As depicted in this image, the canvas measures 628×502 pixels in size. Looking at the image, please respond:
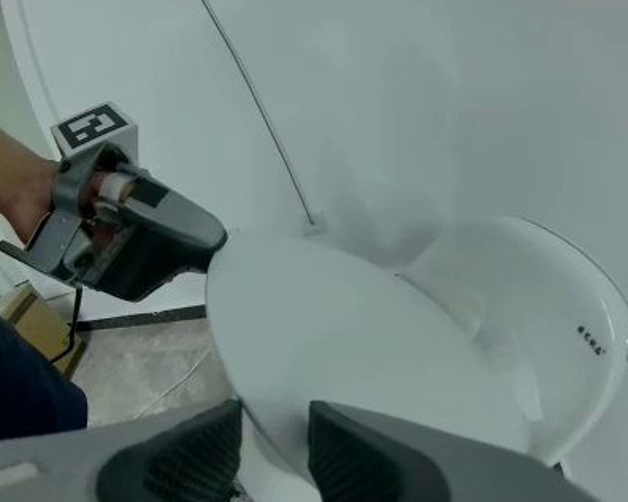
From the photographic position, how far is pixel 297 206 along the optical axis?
0.92m

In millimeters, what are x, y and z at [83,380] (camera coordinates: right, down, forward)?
(-1225, 671, 808)

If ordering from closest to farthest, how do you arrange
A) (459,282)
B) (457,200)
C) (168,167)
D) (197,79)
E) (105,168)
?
(105,168), (459,282), (197,79), (168,167), (457,200)

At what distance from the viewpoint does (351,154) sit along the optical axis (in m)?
0.84

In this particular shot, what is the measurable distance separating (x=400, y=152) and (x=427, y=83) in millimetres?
264

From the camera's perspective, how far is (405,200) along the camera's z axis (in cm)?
94.6

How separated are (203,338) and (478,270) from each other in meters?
1.11

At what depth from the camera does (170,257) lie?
0.17 meters

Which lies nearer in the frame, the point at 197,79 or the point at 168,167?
the point at 197,79

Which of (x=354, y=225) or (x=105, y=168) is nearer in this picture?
(x=105, y=168)

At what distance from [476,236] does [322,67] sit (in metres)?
0.68

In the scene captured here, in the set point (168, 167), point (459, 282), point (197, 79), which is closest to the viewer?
point (459, 282)

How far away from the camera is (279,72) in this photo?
2.272 feet

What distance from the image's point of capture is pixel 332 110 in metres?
0.77

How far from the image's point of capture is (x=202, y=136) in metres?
0.76

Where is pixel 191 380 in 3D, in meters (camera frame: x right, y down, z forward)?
(-0.509, 0.544, 0.830)

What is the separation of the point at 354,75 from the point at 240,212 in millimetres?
632

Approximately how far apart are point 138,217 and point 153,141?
0.84 metres

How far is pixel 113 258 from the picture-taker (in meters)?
0.16

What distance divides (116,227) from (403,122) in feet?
2.98

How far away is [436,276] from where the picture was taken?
462 mm

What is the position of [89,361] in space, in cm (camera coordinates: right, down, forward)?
(-127.9, 60.9, 92.1)

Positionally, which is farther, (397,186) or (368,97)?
(397,186)
